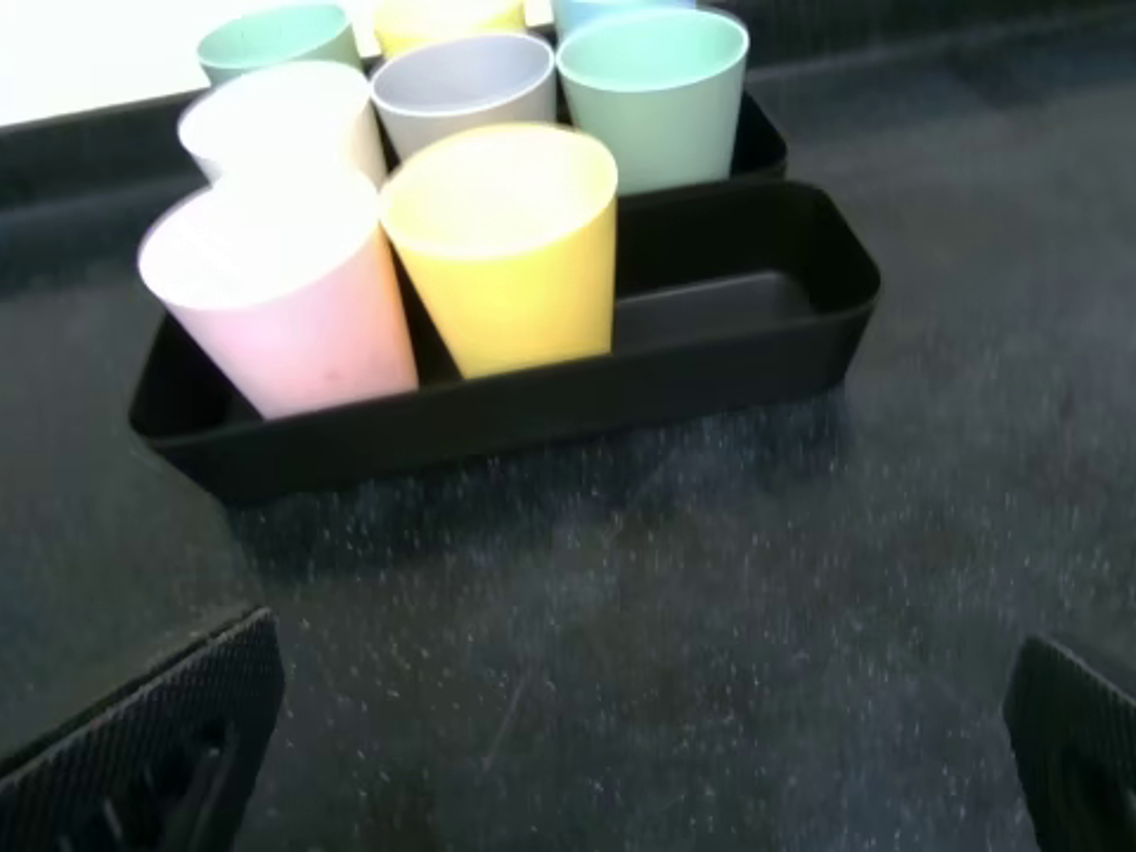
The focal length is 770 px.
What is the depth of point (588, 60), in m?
0.330
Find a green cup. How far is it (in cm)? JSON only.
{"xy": [285, 34], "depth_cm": 38.3}
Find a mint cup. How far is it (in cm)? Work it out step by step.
Pixel: (649, 62)
Edge pixels: (570, 113), (741, 85)
Size in pixels = √((741 - 570)² + (113 - 85)²) = 173 px
Physical size ≈ 6.8 cm
Depth = focal length × physical size / size in pixels = 770 × 6.8 / 173 = 30.3 cm
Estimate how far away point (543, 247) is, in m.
0.216
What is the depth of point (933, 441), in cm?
26.6
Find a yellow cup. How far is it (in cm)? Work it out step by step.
Pixel: (495, 202)
Edge pixels: (487, 129), (530, 366)
Size in pixels = √((530 - 487)² + (366 - 129)²) = 241 px
Physical size ≈ 8.3 cm
Depth = focal length × physical size / size in pixels = 770 × 8.3 / 241 = 26.5 cm
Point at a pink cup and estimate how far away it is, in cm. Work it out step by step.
Pixel: (266, 263)
Edge pixels: (247, 178), (297, 412)
Size in pixels = √((297 - 247)² + (412 - 178)²) = 239 px
Physical size ≈ 8.8 cm
Depth = focal length × physical size / size in pixels = 770 × 8.8 / 239 = 28.4 cm
